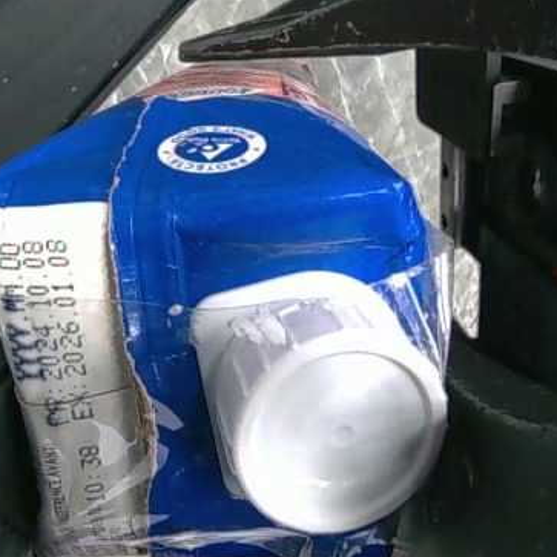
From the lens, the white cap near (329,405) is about 74mm away.
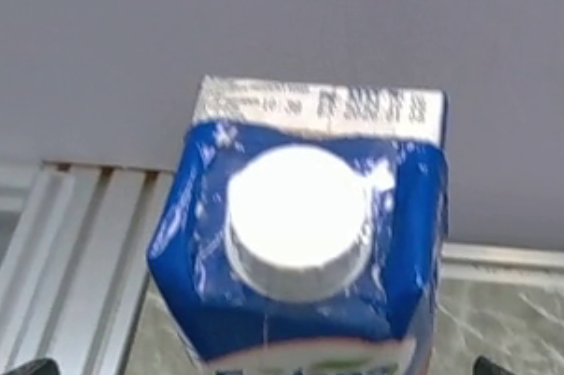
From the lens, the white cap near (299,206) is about 152mm away.
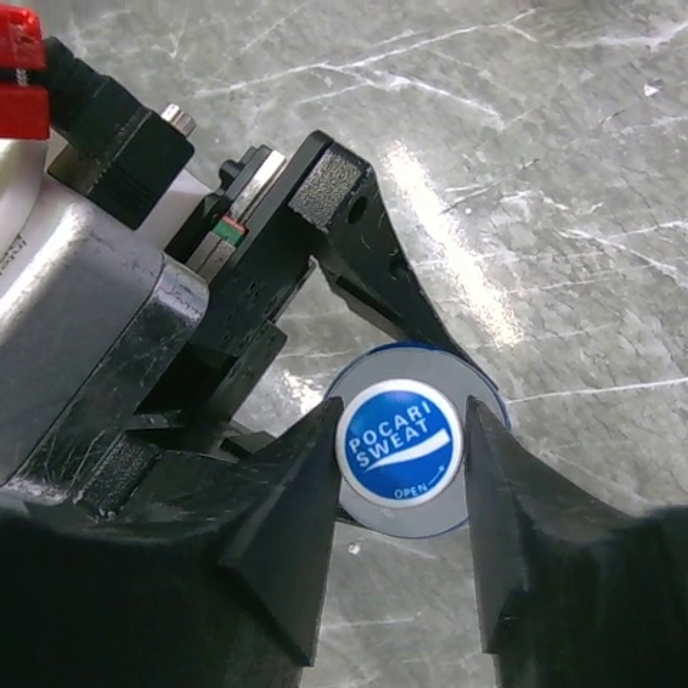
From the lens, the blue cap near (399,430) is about 128mm away.
